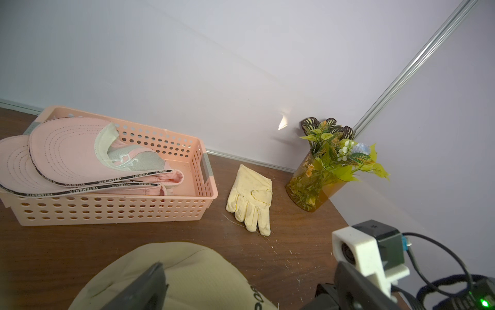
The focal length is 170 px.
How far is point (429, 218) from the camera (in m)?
0.55
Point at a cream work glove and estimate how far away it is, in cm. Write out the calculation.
Position in the image: (250, 197)
Edge pixels: (230, 192), (269, 206)
Size in pixels = √((269 − 230)² + (206 − 192)²) = 41 px
Physical size ≈ 13.1 cm
Depth = focal length × physical size / size in pixels = 170 × 13.1 / 41 = 54.3 cm
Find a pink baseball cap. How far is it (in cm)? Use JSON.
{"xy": [80, 154], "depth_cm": 28.3}
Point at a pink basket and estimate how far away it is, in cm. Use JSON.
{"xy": [93, 208], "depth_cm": 26.3}
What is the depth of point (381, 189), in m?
0.67
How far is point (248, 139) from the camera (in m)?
0.66
